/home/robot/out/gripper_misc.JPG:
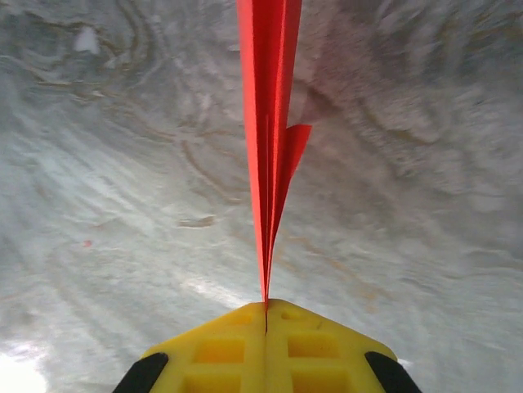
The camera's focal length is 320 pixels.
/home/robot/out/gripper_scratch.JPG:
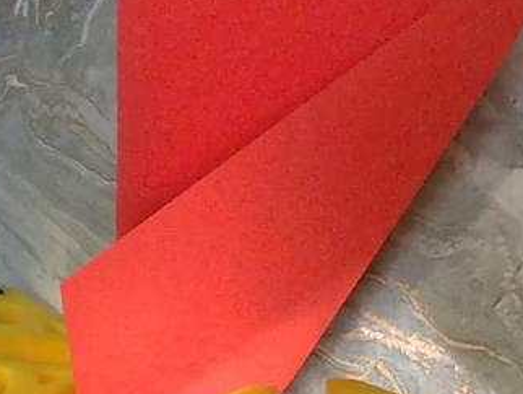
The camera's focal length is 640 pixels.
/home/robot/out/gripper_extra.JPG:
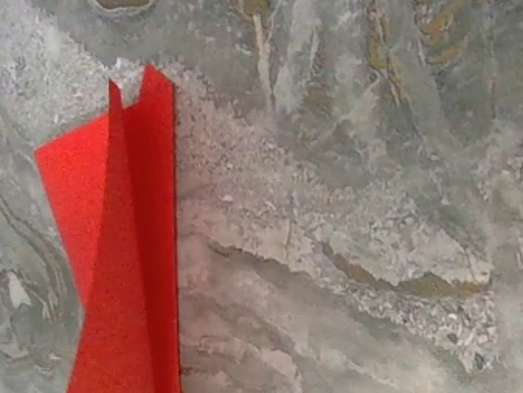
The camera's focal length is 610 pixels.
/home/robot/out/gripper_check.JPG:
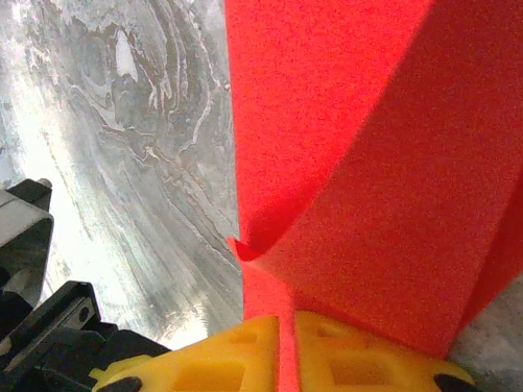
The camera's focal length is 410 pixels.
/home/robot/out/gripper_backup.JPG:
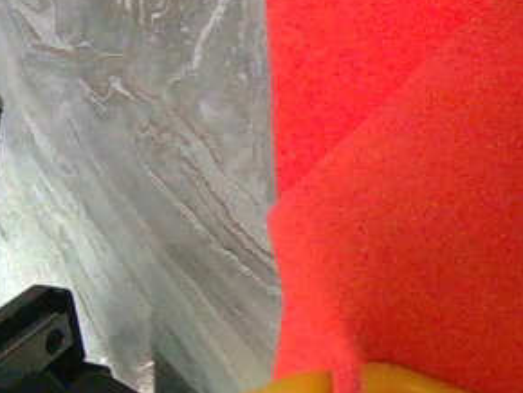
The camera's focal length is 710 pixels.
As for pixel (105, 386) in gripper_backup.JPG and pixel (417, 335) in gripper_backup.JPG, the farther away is pixel (105, 386) in gripper_backup.JPG.
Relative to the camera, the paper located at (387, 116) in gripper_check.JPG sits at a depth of 0.060 metres.
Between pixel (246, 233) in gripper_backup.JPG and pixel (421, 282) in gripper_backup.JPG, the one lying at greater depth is pixel (246, 233) in gripper_backup.JPG.
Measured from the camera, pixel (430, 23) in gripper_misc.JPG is 0.148 metres away.
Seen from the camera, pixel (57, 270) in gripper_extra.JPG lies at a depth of 0.245 metres.
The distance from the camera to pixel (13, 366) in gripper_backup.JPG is 0.171 metres.
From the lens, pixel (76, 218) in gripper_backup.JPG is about 0.208 metres away.
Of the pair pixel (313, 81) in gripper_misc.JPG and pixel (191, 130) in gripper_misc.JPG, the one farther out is pixel (191, 130) in gripper_misc.JPG.
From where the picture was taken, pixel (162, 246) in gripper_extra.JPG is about 0.189 metres away.
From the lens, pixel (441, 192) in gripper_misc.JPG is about 0.149 metres away.
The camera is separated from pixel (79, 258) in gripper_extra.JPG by 0.228 metres.
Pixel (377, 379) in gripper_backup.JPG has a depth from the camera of 0.085 metres.
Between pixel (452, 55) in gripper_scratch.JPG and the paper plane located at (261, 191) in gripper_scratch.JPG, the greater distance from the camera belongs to the paper plane located at (261, 191) in gripper_scratch.JPG.
